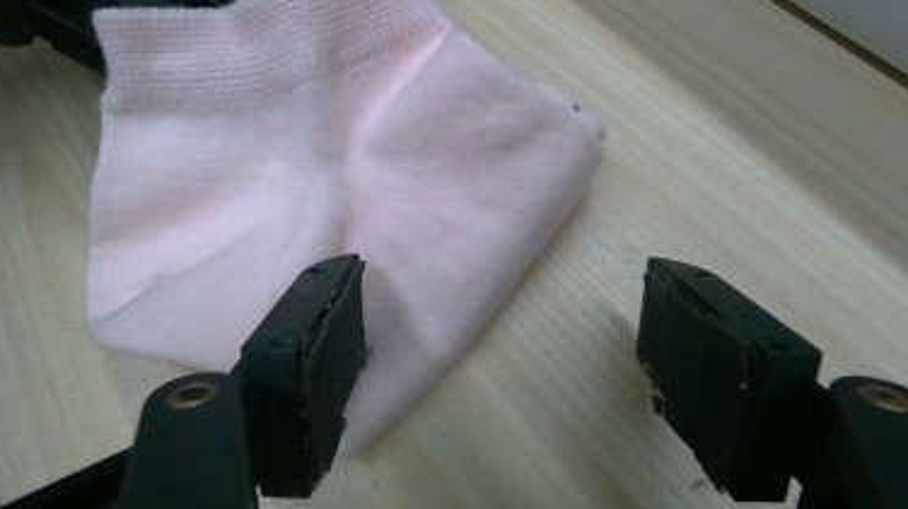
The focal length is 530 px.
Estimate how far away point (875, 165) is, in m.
0.12
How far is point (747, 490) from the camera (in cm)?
6.7
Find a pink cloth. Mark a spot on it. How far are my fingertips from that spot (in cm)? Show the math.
Where the fingertips would meet: at (497, 293), depth ≈ 11.2 cm
Pink cloth: at (322, 131), depth ≈ 10.9 cm
Forward = object depth - fingertip depth = 10.9 - 11.2 = -0.3 cm
Right of the fingertips ≈ -3.7 cm
Down from the fingertips ≈ -3.4 cm
Total distance = √(forward² + right² + down²) = √((-0.3)² + (-3.7)² + (-3.4)²) = 5.0 cm
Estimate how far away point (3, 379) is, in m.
0.12
